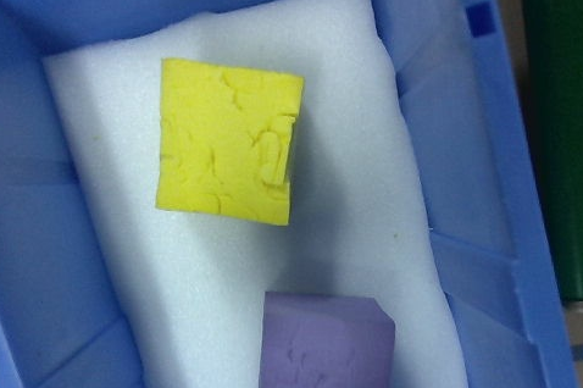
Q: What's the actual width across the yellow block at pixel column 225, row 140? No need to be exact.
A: 5 centimeters
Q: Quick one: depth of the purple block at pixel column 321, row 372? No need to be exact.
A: 24 centimeters
